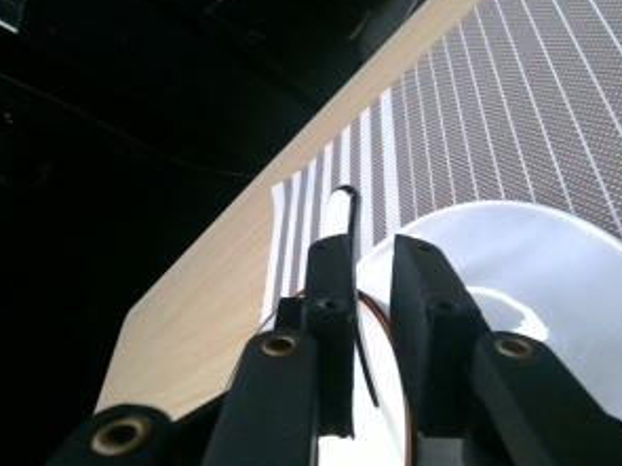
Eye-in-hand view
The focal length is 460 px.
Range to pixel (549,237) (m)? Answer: 0.163 meters
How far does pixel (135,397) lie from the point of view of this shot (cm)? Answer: 55.5 centimeters
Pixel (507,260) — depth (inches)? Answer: 7.0 inches
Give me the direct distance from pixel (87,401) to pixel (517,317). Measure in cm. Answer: 135.0 centimeters
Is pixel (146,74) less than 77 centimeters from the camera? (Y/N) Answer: N
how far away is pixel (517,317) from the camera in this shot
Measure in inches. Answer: 6.8 inches
